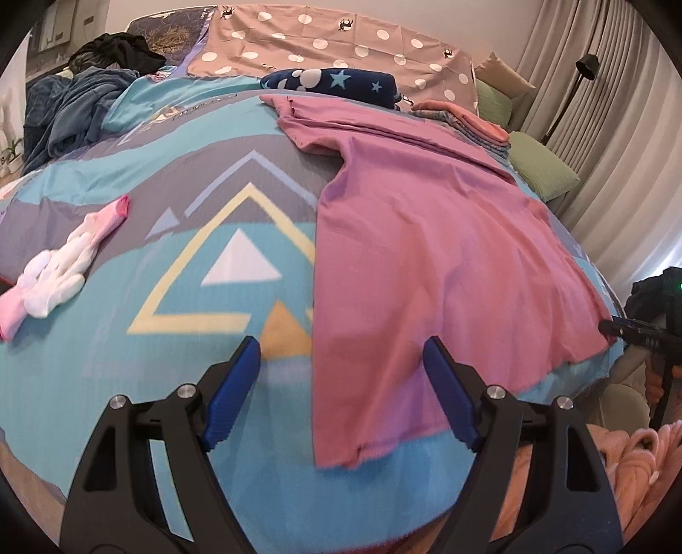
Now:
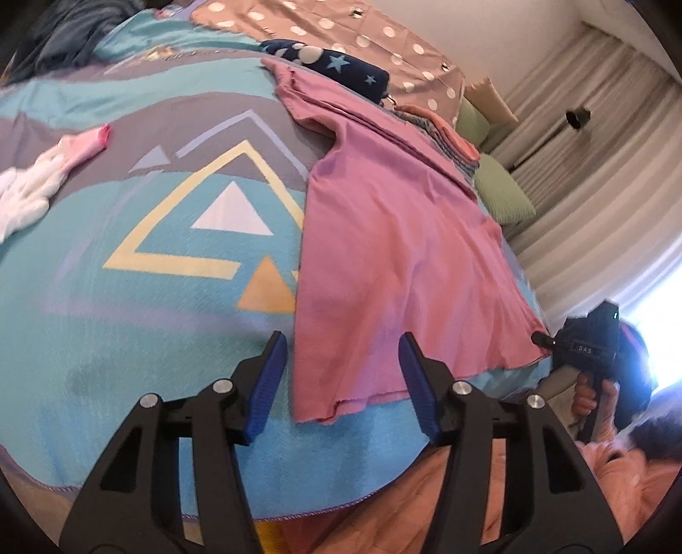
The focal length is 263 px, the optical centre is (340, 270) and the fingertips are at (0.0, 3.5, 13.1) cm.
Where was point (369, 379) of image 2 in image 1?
[401, 413]
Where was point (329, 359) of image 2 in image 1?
[352, 399]
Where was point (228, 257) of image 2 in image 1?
[239, 309]
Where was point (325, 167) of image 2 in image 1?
[334, 190]
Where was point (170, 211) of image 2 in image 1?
[182, 271]
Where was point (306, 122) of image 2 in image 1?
[311, 148]
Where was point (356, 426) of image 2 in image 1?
[390, 466]
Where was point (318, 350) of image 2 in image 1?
[340, 390]
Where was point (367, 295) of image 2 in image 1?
[394, 321]
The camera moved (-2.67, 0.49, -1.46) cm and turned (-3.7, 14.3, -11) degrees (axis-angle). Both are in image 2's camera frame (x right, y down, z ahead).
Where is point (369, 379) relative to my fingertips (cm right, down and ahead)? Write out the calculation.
Same point in image 1: (401, 413)
Lens distortion: large, but it has little effect on this depth
With the camera's turn undone = (401, 413) rotated by (3.7, -14.3, 11) degrees = (308, 392)
Shift in x = 308 − 369 = -61 px
Pixels from centre = 308 − 340 = -32 px
Depth = (focal length × move right − pixels from centre × move ahead) ÷ shift = (263 × (-2.67) − (-32) × (-1.46)) ÷ (-61) = (-702.21 − 46.72) ÷ (-61) = -748.93 ÷ (-61) = 12.3 cm
Right of the camera ≈ 1.5 cm
Down from the camera ≈ 5.5 cm
Offset = (right, down, depth) − fingertips = (1.5, 5.5, 12.3) − (0.0, 3.5, 13.1) = (1.5, 2.0, -0.8) cm
Between the fingers? maybe
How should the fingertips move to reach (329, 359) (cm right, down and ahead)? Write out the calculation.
Same point in image 1: (352, 399)
Lens distortion: small
With the camera's turn undone = (352, 399) rotated by (3.7, -14.3, 11) degrees = (263, 376)
Shift in x = 263 − 329 = -66 px
Pixels from centre = 263 − 340 = -77 px
Depth = (focal length × move right − pixels from centre × move ahead) ÷ shift = (263 × (-2.67) − (-77) × (-1.46)) ÷ (-66) = (-702.21 − 112.42) ÷ (-66) = -814.63 ÷ (-66) = 12.3 cm
Right of the camera ≈ -0.6 cm
Down from the camera ≈ 4.4 cm
Offset = (right, down, depth) − fingertips = (-0.6, 4.4, 12.3) − (0.0, 3.5, 13.1) = (-0.6, 0.9, -0.8) cm
Between the fingers? yes
